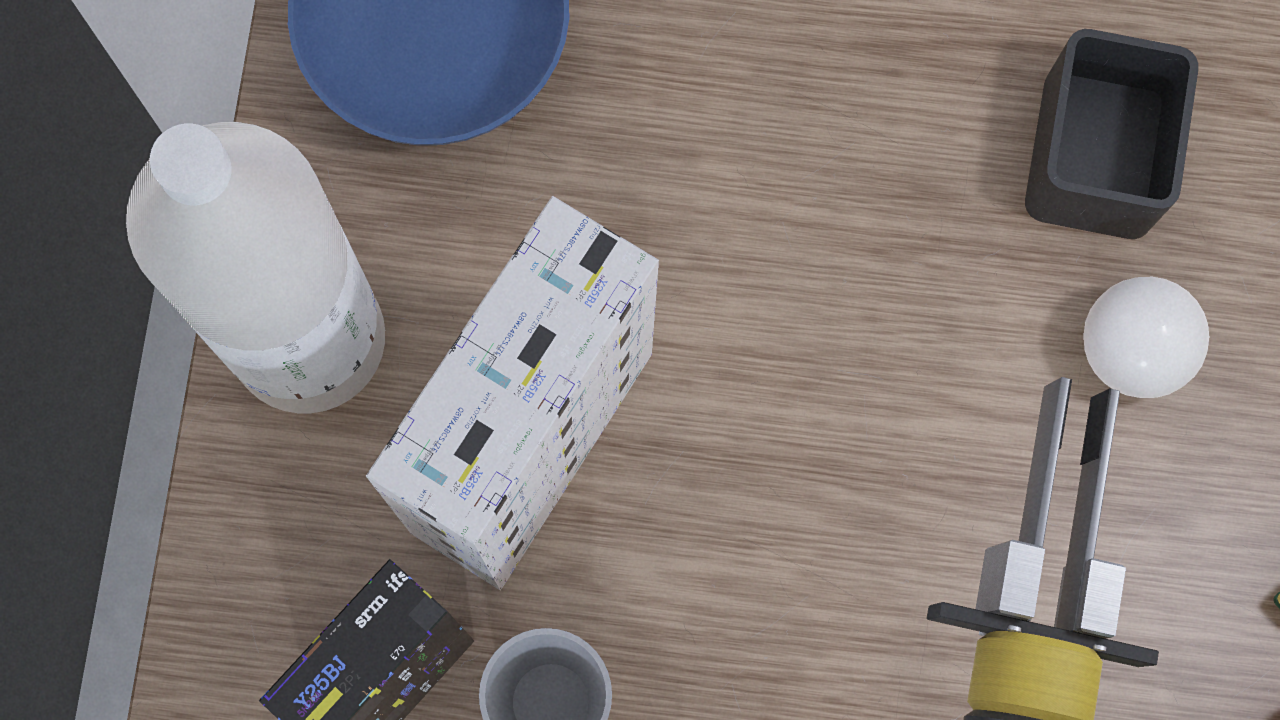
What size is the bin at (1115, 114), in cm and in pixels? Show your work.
Real size ≈ 11.0 cm
Opposite edges: (1096, 232), (1129, 36)
Apparent size = sqrt((1129 - 1096)^2 + (232 - 36)^2) = 199 px
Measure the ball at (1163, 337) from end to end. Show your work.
Real size ≈ 6.5 cm
Opposite edges: (1084, 337), (1208, 337)
Apparent size = 1208 - 1084 = 124 px
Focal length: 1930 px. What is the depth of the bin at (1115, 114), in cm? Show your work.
Distance = focal length * real size / apparent size = 1930 * 11.0 / 199 = 106.7 cm
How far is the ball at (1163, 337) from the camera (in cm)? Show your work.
Distance = focal length * real size / apparent size = 1930 * 6.5 / 124 = 101.2 cm
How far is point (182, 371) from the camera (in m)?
1.868
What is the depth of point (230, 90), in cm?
193.2
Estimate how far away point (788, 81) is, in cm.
112.5
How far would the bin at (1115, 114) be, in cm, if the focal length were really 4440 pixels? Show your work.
Distance = focal length * real size / apparent size = 4440 * 11.0 / 199 = 245.4 cm
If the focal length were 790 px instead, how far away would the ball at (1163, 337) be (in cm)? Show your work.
Distance = focal length * real size / apparent size = 790 * 6.5 / 124 = 41.4 cm
